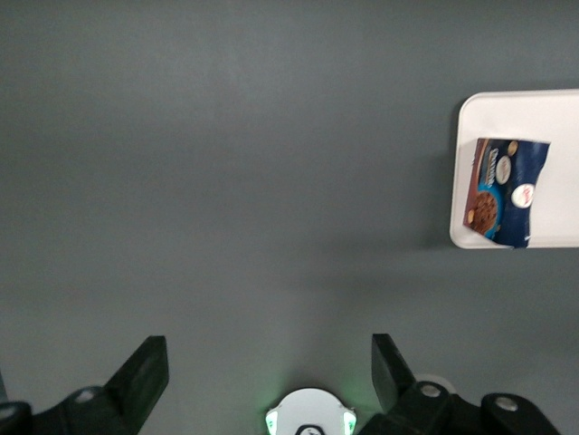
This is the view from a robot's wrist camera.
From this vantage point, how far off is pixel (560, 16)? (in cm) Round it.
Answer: 52 cm.
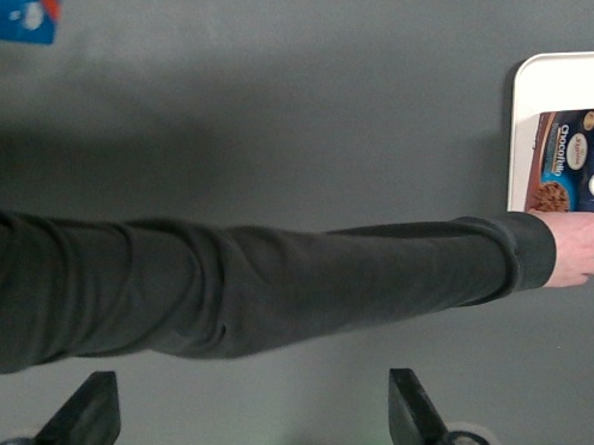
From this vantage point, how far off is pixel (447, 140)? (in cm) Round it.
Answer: 52 cm.
